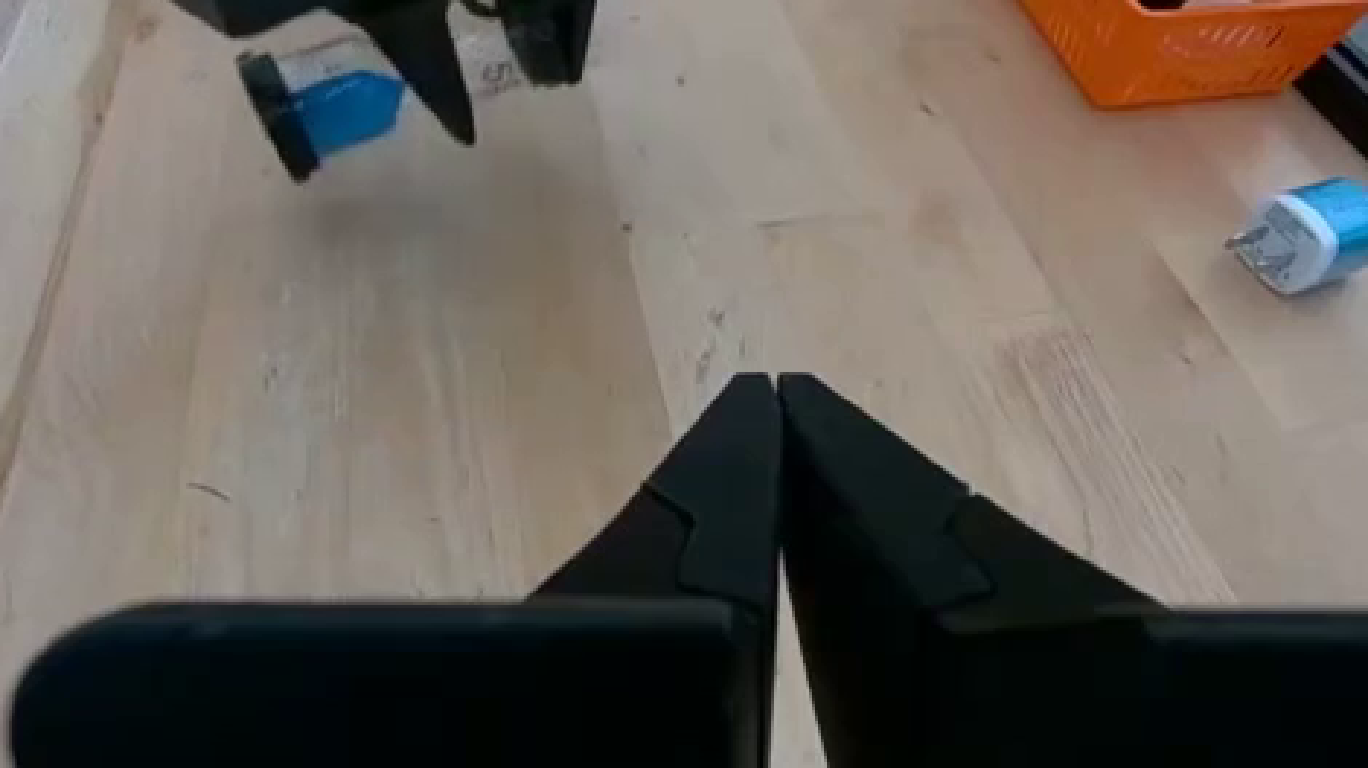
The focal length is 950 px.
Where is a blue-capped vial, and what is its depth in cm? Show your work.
Position in the image: (1319, 231)
Edges: (1268, 283), (1364, 186)
Span in pixels = sqrt((1364 - 1268)^2 + (283 - 186)^2) = 136 px
True span ≈ 4.6 cm
Depth = focal length * true span / span in pixels = 950 * 4.6 / 136 = 32.1 cm
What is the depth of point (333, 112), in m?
0.307
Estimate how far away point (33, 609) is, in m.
0.238
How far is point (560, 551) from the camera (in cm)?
25.5
